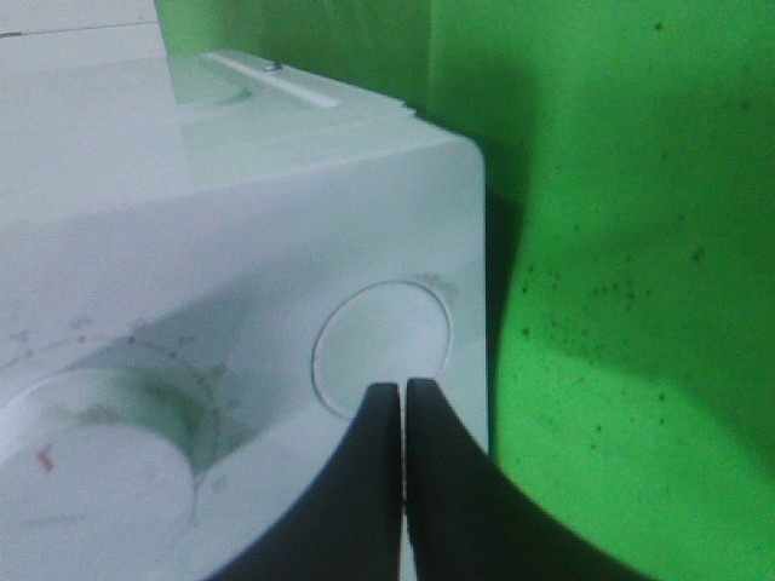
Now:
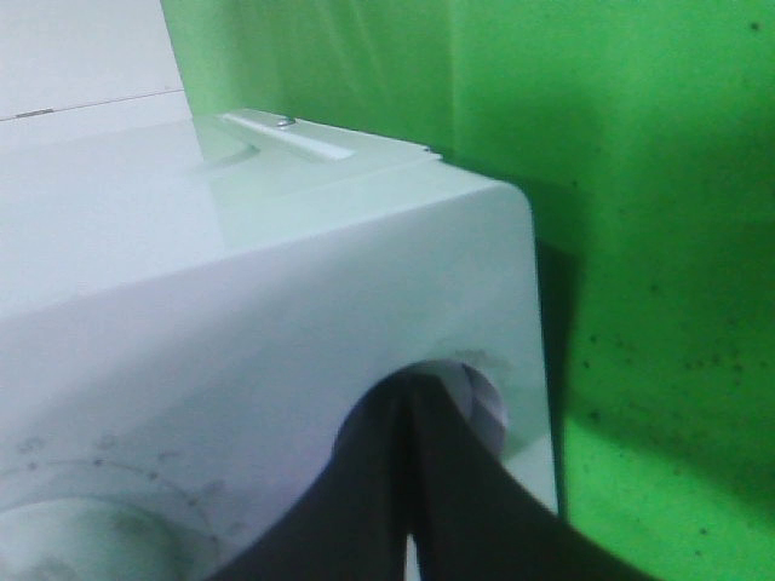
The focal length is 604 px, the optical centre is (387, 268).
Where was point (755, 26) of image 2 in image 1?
[658, 26]
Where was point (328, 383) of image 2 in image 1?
[312, 294]
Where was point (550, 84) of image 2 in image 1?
[507, 56]
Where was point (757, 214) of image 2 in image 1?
[651, 172]
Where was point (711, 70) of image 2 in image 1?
[626, 56]
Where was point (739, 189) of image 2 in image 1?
[639, 152]
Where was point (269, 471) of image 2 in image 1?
[261, 362]
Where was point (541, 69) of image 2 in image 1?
[501, 43]
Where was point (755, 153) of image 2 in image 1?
[652, 124]
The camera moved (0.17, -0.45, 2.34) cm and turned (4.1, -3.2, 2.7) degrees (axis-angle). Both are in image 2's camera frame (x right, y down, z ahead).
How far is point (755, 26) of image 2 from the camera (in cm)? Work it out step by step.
Same point in image 1: (658, 26)
Lens distortion: small
With the camera's turn undone = (658, 26) rotated by (-4.1, 3.2, -2.7) degrees = (681, 56)
Shift in x = 681 - 755 = -74 px
Pixels from centre = 681 - 387 = 294 px
Depth = (focal length · move right - pixels from centre · move ahead) / shift = (604 · 0.17 - 294 · 2.34) / (-74) = (102.68 - 687.96) / (-74) = -585.28 / (-74) = 7.9 cm
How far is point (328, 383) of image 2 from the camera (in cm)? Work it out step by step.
Same point in image 1: (312, 294)
Lens distortion: small
With the camera's turn undone = (312, 294) rotated by (-4.1, 3.2, -2.7) degrees = (348, 340)
Shift in y = 340 - 383 = -43 px
Pixels from centre = 340 - 268 = 72 px
Depth = (focal length · move down - pixels from centre · move ahead) / shift = (604 · (-0.45) - 72 · 2.34) / (-43) = (-271.8 - 168.48) / (-43) = -440.28 / (-43) = 10.2 cm
